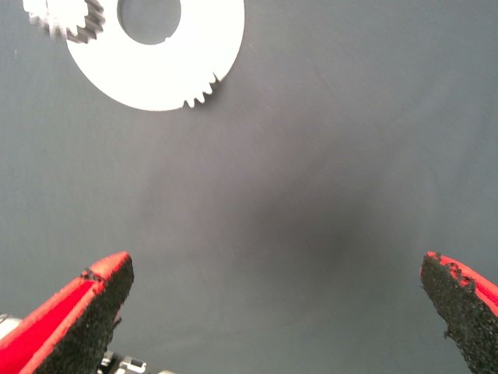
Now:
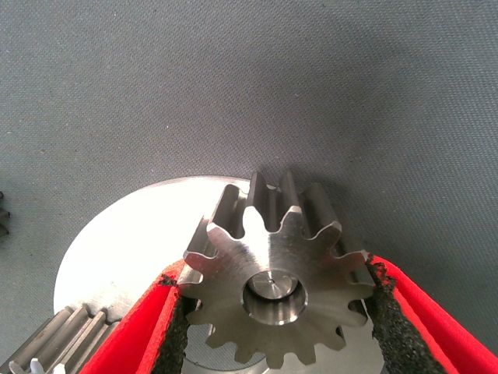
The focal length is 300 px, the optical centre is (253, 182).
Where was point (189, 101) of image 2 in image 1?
out of view
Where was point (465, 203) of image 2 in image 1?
out of view
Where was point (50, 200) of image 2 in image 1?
out of view
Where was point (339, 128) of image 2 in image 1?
out of view
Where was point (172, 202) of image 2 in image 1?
out of view
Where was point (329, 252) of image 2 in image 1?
on the gripper
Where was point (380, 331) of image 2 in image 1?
on the gripper
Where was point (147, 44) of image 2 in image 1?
out of view
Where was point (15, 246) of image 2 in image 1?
out of view
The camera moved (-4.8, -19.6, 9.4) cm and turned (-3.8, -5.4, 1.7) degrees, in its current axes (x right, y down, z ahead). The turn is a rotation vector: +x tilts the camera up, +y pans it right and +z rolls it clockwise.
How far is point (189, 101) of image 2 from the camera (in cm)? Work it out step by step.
In image 1: out of view, so can't triangulate
Depth: about 10.2 cm
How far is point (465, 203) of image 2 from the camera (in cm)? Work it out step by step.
In image 1: out of view, so can't triangulate
Depth: about 10.8 cm
